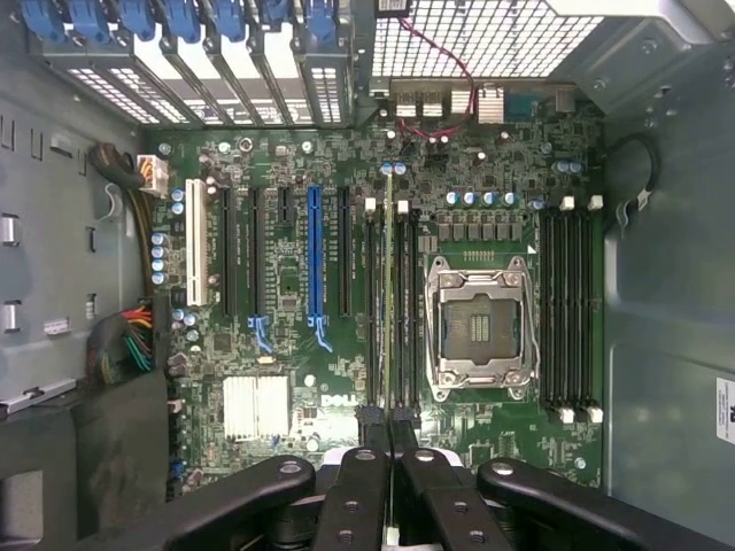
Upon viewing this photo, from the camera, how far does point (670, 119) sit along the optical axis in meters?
0.25

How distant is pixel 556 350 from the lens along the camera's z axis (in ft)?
1.05

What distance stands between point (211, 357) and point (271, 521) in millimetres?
244

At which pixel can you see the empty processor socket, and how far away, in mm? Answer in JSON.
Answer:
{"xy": [477, 327], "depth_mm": 321}

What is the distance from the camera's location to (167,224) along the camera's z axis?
0.32 m

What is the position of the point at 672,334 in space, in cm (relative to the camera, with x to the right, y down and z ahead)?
(17.6, 3.1, 25.8)

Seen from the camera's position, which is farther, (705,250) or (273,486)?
(705,250)

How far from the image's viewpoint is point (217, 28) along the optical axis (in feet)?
0.66

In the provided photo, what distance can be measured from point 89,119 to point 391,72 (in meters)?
0.18

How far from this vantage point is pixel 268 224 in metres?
0.32

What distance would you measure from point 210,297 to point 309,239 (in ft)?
0.27

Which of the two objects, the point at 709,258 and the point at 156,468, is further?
the point at 156,468

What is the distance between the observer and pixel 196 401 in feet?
1.05

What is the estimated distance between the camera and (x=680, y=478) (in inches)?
9.86

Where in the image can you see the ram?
[389,299]

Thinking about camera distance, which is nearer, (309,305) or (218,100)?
(218,100)

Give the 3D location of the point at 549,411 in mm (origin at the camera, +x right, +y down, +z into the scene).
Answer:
(128, 91, 314)

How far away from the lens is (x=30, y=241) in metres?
0.21

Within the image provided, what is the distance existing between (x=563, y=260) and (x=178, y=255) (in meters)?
0.27
